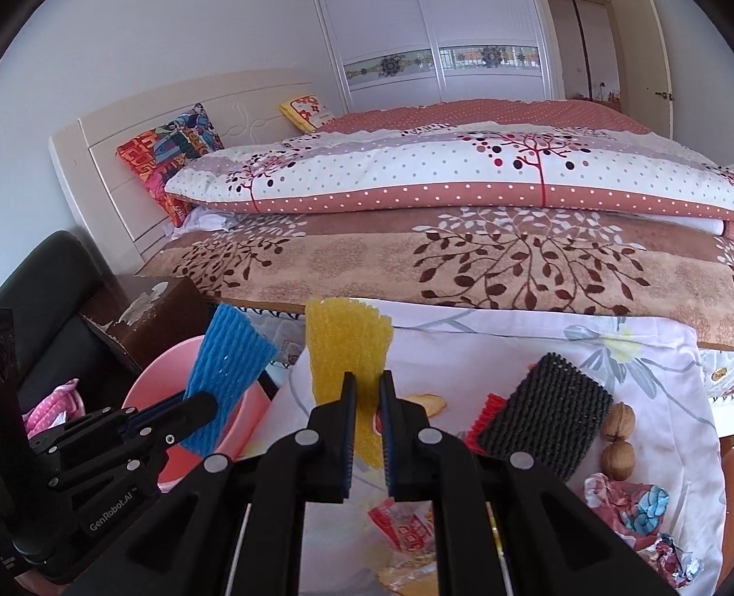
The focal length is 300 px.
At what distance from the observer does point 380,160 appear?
52.3 cm

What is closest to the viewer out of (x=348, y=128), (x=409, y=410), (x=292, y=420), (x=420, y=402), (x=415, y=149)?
(x=409, y=410)

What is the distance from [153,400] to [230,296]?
0.766 feet

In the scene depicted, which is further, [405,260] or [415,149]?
[415,149]

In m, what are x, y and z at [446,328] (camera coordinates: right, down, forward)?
(0.086, 0.033, 0.315)

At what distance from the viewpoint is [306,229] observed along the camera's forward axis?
22.67 inches

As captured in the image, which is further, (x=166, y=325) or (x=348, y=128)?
(x=348, y=128)

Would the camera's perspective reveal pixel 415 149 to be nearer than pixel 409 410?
No

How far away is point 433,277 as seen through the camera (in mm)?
387

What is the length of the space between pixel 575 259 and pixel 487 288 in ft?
0.486

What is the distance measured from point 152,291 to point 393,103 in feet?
7.930

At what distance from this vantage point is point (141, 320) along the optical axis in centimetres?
37.3

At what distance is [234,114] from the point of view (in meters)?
1.086

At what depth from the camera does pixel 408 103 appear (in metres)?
2.067

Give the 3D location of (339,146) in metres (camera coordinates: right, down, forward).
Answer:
(-0.062, -0.340, 0.600)

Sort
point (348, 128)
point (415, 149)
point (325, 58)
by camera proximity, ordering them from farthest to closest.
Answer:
1. point (325, 58)
2. point (348, 128)
3. point (415, 149)

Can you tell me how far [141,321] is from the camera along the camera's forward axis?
37.1cm

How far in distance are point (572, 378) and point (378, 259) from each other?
0.319 meters

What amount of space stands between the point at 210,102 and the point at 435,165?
1.130 m

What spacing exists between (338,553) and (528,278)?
1.181 feet

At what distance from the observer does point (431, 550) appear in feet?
0.459

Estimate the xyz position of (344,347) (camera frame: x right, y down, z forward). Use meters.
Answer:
(-0.010, 0.021, 0.126)

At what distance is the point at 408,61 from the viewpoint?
1.802 m
